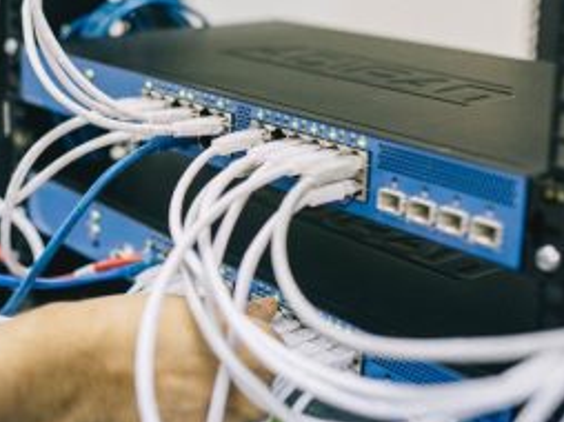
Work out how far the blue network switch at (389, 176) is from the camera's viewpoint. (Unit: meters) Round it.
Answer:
0.93 m
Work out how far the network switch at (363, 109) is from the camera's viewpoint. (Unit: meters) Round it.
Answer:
1.02 m
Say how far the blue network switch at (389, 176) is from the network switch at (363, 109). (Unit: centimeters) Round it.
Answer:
10 cm
